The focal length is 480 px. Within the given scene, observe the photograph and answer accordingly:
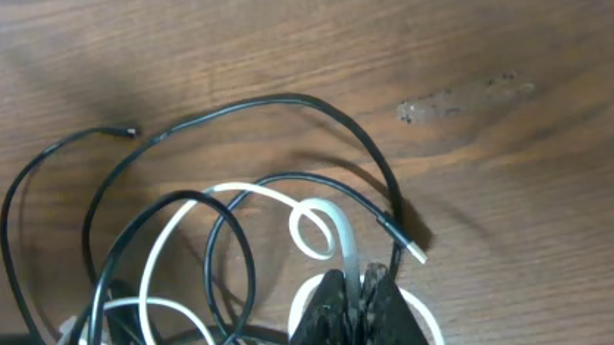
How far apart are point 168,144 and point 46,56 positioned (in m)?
0.151

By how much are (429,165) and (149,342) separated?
7.95 inches

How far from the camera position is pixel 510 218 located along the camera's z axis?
10.28 inches

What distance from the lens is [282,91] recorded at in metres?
0.325

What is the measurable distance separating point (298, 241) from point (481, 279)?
10.9 cm

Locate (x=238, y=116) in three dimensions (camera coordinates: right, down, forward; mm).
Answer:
(-46, -39, 332)

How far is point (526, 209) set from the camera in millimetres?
259

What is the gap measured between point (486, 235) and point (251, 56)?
0.649 ft

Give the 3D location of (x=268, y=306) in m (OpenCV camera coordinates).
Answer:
(-0.023, 0.081, 0.298)

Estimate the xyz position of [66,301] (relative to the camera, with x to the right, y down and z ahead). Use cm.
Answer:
(-16.4, 8.8, 34.6)

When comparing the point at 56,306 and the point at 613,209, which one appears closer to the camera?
the point at 613,209

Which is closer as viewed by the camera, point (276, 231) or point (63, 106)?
point (276, 231)

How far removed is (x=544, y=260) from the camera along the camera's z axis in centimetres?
25.1

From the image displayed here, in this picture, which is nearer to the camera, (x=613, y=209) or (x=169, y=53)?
(x=613, y=209)

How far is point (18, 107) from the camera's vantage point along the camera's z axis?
1.315 ft

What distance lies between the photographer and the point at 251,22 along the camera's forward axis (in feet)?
1.130

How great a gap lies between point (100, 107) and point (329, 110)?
7.21 inches

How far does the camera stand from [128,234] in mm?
334

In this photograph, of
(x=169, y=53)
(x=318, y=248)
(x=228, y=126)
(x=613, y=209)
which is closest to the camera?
(x=613, y=209)

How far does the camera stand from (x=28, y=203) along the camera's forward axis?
0.376 meters

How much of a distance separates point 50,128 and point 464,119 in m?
0.312

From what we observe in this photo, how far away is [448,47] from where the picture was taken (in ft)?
0.959

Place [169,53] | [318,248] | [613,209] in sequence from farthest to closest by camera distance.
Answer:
[169,53], [318,248], [613,209]
